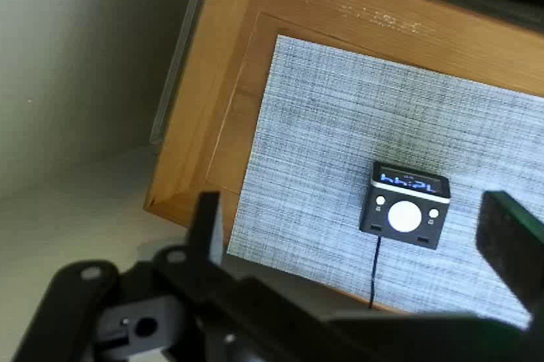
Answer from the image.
<question>How wide is the black digital clock, for grasping purposes? Give it in mm. Just the number.</question>
<answer>95</answer>
<question>How far off is the black digital clock from whoever took this picture? Give it in mm. Just the number.</question>
<answer>583</answer>
<question>What depth does the camera see the grey woven mat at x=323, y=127 at? Give it in mm. Just the number.</question>
<answer>659</answer>
